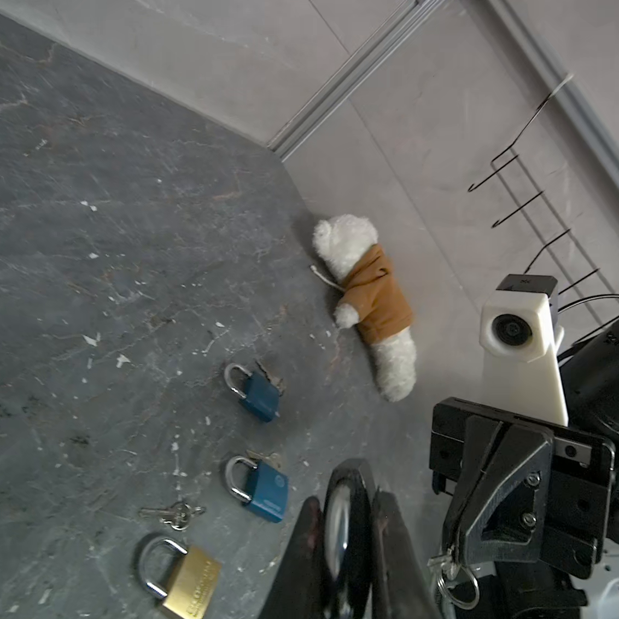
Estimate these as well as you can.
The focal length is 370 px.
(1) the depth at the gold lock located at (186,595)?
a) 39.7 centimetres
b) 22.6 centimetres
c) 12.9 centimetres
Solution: b) 22.6 centimetres
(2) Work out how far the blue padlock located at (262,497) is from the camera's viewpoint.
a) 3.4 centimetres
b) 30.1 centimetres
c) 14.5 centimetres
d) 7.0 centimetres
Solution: b) 30.1 centimetres
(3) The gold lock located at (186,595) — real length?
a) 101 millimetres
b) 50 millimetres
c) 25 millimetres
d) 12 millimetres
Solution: b) 50 millimetres
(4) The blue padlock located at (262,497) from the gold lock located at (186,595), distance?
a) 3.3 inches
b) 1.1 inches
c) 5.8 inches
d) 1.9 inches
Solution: a) 3.3 inches
